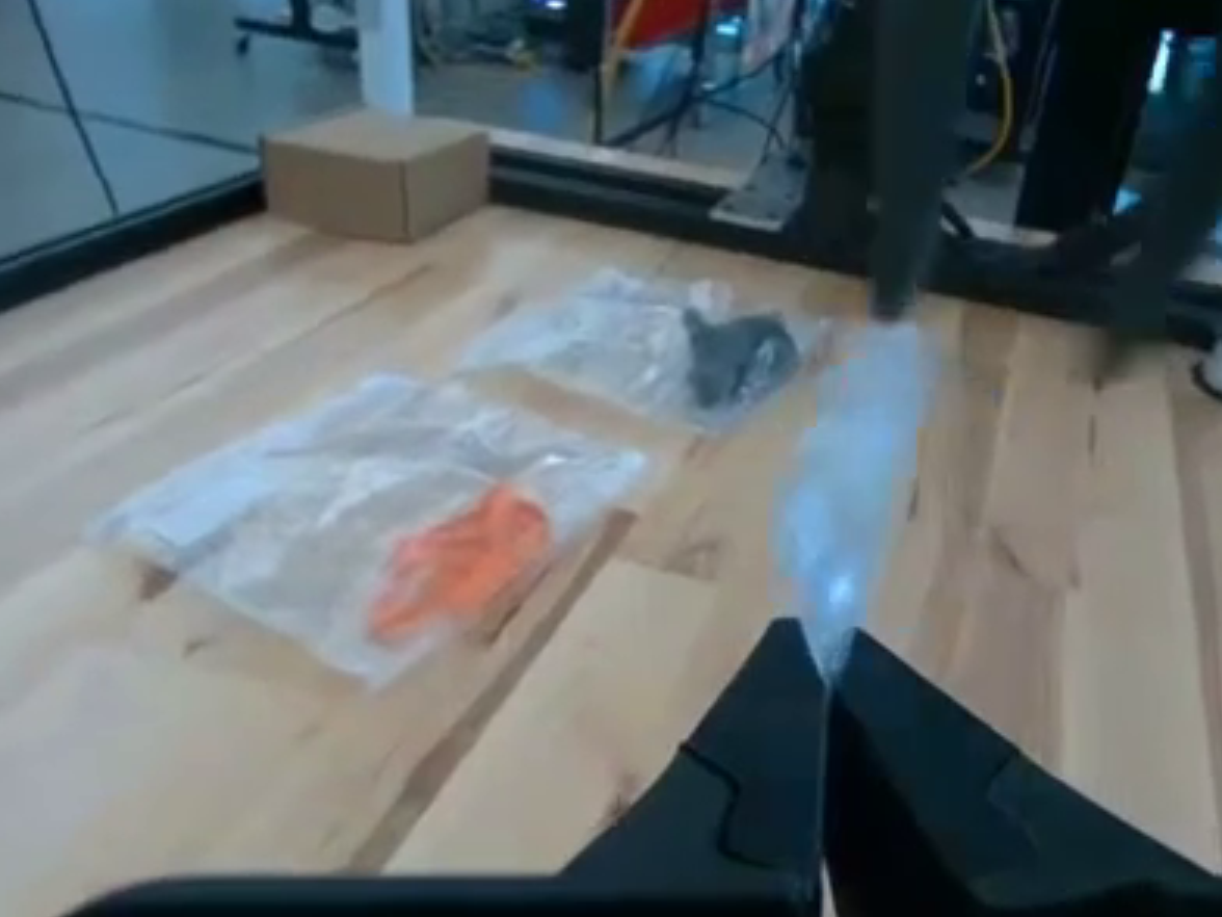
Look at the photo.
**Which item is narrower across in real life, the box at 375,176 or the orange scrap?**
The orange scrap.

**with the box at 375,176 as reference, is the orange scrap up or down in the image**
Down.

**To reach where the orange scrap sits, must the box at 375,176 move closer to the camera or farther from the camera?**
Closer.

